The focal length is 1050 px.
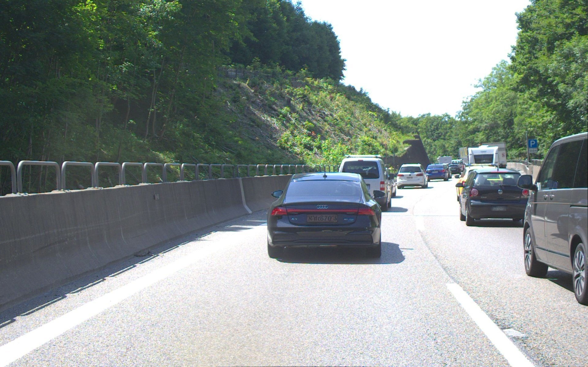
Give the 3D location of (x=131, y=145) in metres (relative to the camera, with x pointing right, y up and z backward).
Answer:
(-10.72, 2.27, -70.07)

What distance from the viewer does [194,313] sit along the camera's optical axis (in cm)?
1065

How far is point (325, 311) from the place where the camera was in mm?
10797

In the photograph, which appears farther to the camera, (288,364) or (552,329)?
(552,329)

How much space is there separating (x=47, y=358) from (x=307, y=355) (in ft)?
6.64

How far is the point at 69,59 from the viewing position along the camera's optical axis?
4970 cm

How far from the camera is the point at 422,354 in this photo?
837cm

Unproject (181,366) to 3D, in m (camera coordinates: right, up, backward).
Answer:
(-0.82, -1.37, -7.77)

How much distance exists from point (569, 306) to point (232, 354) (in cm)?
473

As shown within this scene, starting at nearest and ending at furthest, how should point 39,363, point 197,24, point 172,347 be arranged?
point 39,363 < point 172,347 < point 197,24

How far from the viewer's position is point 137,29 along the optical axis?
6774 cm

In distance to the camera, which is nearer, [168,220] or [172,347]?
[172,347]

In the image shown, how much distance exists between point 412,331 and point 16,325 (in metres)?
3.63

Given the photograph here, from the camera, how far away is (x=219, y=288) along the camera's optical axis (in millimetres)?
12871

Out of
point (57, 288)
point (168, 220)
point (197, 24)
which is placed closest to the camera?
point (57, 288)

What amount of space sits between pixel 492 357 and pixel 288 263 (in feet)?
27.0

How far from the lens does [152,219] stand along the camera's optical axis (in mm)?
19006

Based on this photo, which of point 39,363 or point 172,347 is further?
point 172,347

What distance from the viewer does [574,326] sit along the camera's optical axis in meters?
9.87

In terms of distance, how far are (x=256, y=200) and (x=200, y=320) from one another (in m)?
22.7

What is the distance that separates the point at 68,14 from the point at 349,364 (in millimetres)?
43161

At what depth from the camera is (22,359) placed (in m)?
8.03

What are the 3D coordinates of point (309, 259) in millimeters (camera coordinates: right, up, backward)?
(280, -1284, -16914)
